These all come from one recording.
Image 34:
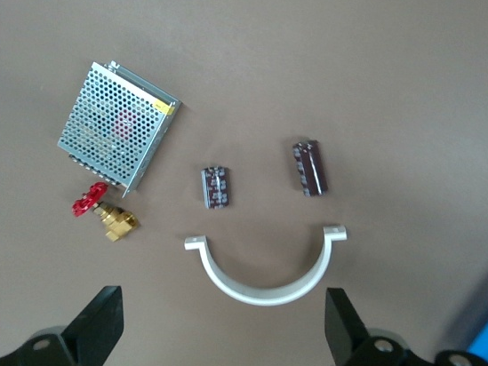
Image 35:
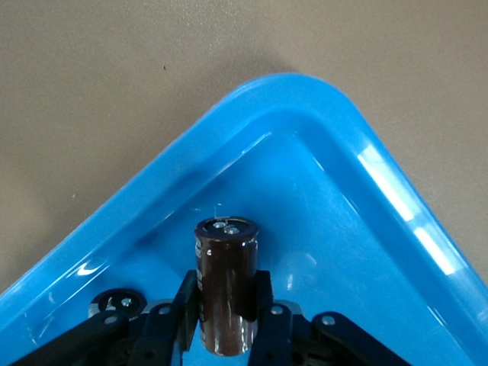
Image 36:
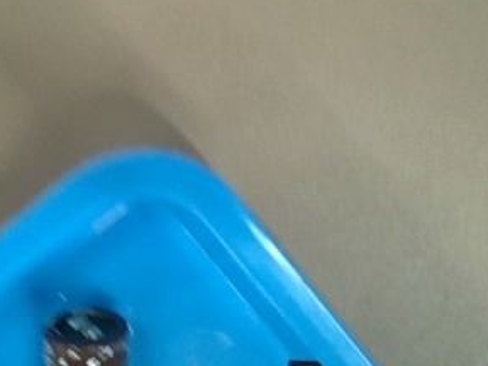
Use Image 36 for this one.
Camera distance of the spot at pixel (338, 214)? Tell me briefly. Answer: Somewhere near 244 millimeters.
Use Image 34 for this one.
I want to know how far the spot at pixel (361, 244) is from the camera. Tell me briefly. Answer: Approximately 434 millimeters.
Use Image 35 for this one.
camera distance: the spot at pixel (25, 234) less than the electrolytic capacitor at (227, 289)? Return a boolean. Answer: false
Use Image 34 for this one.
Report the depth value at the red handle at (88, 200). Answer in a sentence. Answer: I'd say 417 millimeters.
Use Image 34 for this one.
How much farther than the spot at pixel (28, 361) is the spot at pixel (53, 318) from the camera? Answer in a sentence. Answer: The spot at pixel (53, 318) sits 404 millimeters further back.
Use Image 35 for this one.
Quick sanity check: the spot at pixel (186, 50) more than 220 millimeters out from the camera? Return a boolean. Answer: false
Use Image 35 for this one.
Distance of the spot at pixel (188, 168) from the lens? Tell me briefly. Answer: Somewhere near 124 millimeters.
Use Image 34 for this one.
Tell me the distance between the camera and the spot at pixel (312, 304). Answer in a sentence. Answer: I'd say 459 millimeters.
